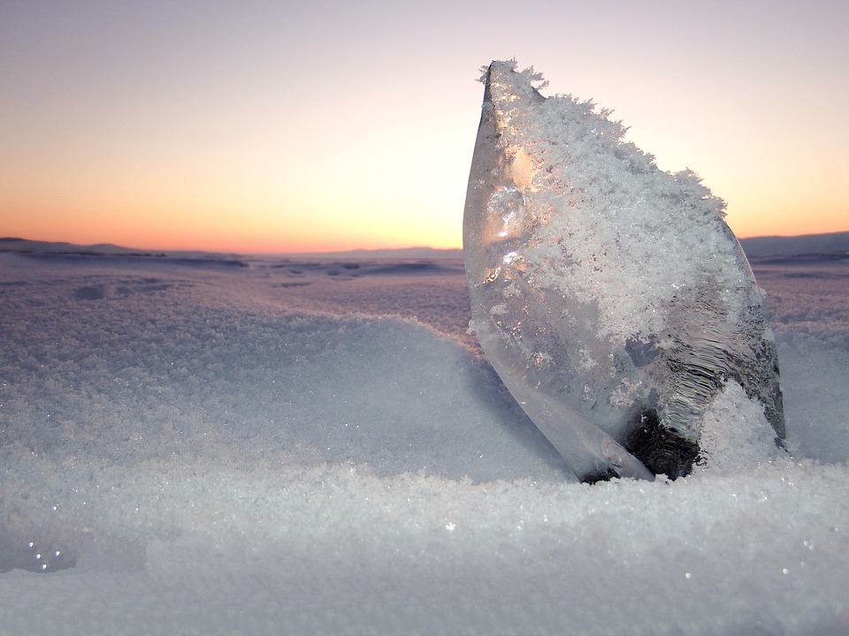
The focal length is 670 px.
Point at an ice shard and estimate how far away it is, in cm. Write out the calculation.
Pixel: (605, 287)
Endpoints: (488, 68), (697, 457)
Size in the image = √((697 − 488)² + (457 − 68)²) = 442 px
Actual size ≈ 20.0 cm
Depth = focal length × actual size / size in the image = 670 × 20.0 / 442 = 30.3 cm
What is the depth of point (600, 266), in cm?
30.4
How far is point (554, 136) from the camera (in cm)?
30.6
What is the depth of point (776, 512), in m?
0.24
